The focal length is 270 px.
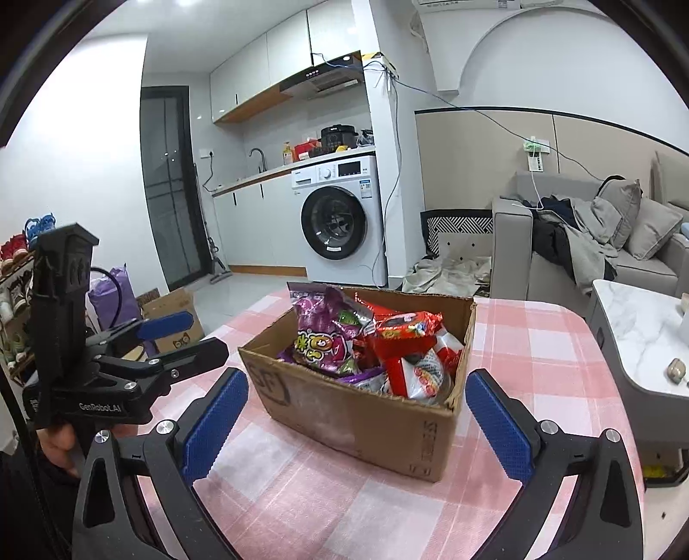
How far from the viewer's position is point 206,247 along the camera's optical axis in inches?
105.32

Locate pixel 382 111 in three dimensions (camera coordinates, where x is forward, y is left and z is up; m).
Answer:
(1.458, -0.170, 1.264)

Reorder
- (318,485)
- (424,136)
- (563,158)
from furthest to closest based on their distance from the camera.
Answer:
(424,136) > (563,158) > (318,485)

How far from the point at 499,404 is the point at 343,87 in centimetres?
261.6

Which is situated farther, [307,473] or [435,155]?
[435,155]

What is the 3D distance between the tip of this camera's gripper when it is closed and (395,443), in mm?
108

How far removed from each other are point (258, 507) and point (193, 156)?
3.188 m

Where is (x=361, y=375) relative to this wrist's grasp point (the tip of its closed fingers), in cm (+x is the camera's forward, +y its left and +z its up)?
(10.7, -0.3, -3.4)

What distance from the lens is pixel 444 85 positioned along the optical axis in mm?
1543

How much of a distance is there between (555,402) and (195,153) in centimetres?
333.1

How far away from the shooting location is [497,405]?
0.080 meters

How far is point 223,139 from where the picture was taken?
2439 millimetres

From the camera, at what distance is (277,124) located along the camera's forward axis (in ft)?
7.636

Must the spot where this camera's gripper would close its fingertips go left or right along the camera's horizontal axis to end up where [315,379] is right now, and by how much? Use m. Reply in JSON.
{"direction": "left", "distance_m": 0.035}

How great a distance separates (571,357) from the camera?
0.309 metres

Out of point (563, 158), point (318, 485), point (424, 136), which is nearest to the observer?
point (318, 485)

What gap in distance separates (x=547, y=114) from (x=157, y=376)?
94.08 inches

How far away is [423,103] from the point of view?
68.11 inches

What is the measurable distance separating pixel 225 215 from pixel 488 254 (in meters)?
2.640

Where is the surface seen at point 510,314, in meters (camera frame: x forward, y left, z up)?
(0.448, -0.296, -0.031)

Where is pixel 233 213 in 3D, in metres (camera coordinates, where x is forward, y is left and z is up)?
(2.488, 1.313, 0.908)

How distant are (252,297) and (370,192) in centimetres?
130.4

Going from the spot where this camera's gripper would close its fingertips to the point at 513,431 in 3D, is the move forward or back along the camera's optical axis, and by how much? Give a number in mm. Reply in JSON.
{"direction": "back", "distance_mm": 63}

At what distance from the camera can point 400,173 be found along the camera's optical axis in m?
1.628

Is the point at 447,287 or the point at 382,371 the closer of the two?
the point at 382,371

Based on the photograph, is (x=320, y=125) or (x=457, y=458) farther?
(x=320, y=125)

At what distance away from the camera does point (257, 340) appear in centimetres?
27.7
